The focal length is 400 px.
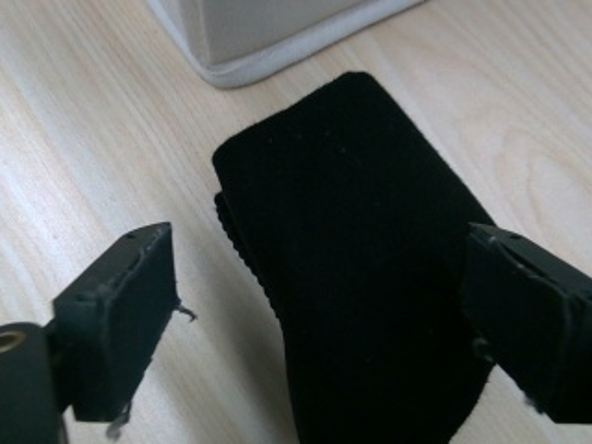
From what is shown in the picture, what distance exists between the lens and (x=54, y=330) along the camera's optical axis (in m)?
0.064

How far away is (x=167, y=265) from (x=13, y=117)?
0.103 meters

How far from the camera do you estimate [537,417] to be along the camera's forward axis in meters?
0.139

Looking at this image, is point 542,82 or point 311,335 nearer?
point 311,335

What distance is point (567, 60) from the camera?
17.6 centimetres

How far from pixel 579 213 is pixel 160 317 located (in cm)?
16.0

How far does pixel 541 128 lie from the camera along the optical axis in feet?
0.546

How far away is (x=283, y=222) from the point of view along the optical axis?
13.4cm

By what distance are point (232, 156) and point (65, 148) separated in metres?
0.061

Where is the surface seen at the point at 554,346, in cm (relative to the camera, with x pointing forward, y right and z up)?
(6.6, 4.2, -2.0)

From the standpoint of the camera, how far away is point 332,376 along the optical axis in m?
0.119

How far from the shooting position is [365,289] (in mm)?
121

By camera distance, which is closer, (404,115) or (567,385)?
(567,385)

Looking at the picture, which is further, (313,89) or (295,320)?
(313,89)

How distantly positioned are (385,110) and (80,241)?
0.384 ft

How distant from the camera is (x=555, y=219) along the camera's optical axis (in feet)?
0.516

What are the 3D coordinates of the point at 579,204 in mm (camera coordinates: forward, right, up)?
(160, 111, 7)

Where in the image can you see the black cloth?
(354, 278)
